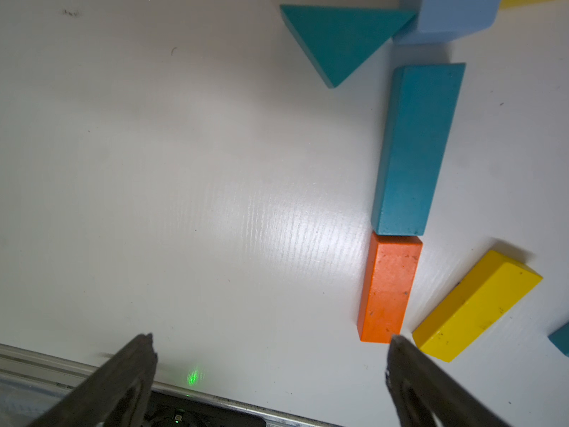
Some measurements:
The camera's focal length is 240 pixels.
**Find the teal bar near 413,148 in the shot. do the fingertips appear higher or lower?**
Lower.

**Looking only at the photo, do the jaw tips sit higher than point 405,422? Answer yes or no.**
Yes.

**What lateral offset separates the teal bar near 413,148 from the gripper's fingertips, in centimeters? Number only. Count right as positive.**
8

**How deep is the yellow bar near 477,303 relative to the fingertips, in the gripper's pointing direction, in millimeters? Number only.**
61

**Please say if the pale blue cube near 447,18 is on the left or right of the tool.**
right

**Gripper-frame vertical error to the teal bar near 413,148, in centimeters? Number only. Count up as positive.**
6

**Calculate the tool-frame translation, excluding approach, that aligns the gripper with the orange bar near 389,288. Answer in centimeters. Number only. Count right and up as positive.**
[8, -3]

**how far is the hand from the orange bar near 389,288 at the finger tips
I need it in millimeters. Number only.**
114

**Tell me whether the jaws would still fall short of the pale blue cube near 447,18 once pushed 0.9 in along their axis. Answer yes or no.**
Yes.

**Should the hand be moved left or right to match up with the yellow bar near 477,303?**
right

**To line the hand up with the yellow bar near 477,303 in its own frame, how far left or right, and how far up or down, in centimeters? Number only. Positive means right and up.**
[15, -4]

